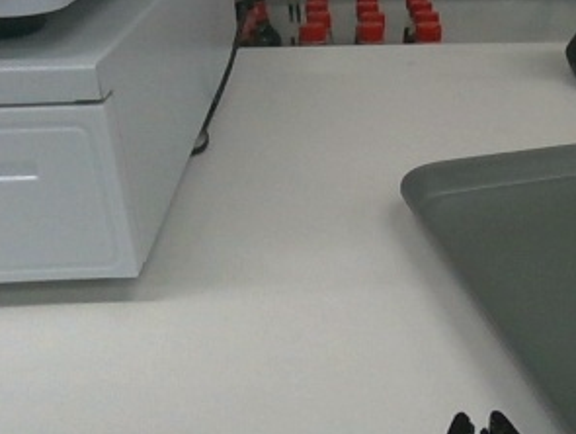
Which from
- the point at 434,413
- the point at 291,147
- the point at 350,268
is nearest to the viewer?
the point at 434,413

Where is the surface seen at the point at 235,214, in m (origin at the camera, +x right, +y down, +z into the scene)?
(-0.030, -0.002, 0.461)

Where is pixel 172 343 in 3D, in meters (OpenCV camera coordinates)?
(-0.049, 0.055, 0.348)

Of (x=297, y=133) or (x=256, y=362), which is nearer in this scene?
(x=256, y=362)

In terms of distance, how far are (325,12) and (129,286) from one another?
73.9cm

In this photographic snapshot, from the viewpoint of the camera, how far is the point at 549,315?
1.110 ft

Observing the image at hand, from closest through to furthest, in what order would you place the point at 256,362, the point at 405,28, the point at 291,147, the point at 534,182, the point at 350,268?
1. the point at 256,362
2. the point at 350,268
3. the point at 534,182
4. the point at 291,147
5. the point at 405,28

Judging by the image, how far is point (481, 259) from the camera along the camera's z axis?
1.273 feet

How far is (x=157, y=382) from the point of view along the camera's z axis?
12.77 inches

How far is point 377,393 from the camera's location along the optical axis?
30.5cm

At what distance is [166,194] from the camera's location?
43.5 centimetres

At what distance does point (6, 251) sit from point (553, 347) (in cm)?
24.1

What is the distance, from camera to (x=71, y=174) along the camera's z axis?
0.347m

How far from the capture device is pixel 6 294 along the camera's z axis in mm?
394

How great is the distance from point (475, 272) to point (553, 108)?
270mm

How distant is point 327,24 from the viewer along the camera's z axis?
3.441ft

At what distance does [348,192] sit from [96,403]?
0.215m

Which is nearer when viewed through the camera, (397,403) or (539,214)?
(397,403)

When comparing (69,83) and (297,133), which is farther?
(297,133)

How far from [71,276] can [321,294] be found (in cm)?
11.3

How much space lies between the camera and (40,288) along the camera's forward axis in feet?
1.298

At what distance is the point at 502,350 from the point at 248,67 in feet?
1.520

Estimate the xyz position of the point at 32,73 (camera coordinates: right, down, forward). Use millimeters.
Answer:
(-99, -56, 329)
